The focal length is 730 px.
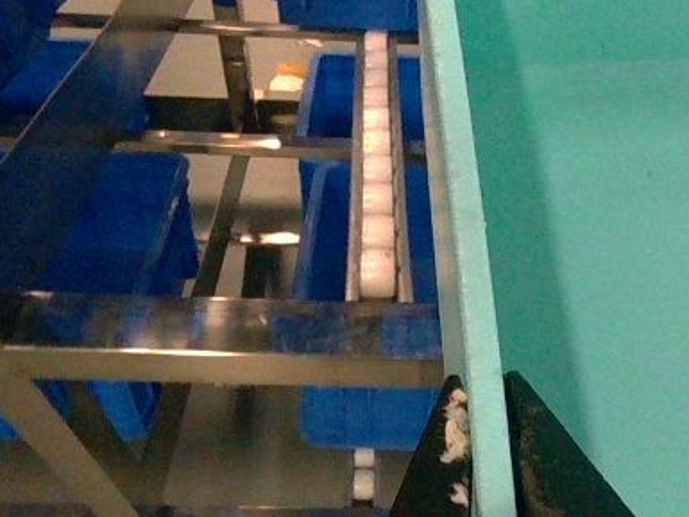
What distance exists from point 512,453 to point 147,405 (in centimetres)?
75.8

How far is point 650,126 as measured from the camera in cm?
20.7

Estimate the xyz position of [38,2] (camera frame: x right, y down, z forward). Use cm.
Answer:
(-27.2, -23.0, 66.8)

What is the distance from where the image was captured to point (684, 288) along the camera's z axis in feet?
0.62

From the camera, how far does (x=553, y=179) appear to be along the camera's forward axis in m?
0.20

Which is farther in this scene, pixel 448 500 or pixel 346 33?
pixel 346 33

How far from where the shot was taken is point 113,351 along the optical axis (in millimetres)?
415

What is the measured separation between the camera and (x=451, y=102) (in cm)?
9.3

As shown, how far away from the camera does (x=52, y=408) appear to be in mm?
467

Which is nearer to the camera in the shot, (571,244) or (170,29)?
(571,244)

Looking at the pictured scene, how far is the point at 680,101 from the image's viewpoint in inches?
8.26

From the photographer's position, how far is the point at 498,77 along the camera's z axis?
0.714 ft

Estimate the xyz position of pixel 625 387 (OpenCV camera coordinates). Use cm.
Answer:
(7.1, 3.3, 17.8)

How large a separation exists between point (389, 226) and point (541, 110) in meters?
0.28

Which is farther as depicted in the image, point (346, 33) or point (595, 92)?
point (346, 33)

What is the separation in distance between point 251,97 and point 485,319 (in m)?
1.19

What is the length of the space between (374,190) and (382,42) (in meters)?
0.23
